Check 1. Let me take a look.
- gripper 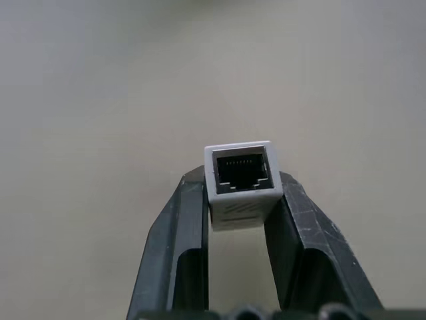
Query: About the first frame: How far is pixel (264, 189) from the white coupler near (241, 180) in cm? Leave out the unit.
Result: 1.1
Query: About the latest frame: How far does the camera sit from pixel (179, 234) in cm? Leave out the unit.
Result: 6.3
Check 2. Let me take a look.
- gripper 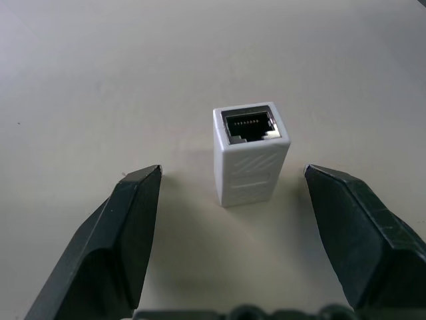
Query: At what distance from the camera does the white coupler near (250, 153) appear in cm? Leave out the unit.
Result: 8.0
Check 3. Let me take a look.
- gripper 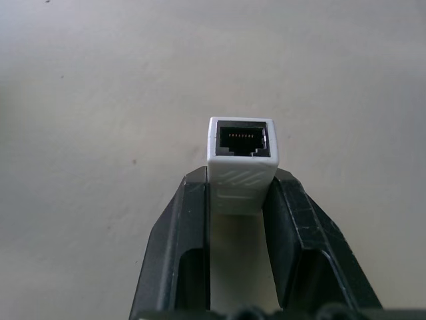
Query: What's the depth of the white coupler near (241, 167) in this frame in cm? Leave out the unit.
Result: 7.8
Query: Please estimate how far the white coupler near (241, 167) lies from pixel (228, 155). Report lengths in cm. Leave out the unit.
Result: 0.5
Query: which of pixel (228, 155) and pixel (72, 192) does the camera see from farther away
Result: pixel (72, 192)
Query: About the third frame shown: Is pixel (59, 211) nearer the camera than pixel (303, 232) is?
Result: No.
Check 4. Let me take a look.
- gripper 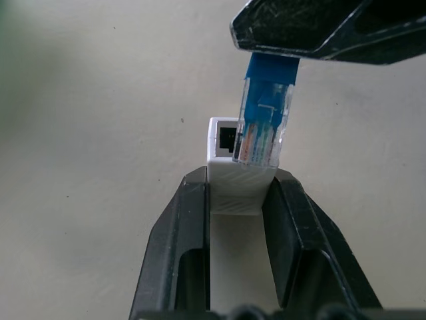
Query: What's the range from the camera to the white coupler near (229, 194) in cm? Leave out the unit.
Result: 8.7
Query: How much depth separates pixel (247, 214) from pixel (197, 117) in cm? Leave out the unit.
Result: 2.5
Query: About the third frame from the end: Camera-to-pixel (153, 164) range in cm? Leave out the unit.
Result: 10.3
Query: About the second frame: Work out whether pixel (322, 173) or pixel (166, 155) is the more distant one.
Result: pixel (166, 155)
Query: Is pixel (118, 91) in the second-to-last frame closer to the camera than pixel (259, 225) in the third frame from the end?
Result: No.
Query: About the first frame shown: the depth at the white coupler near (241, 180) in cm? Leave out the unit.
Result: 8.1
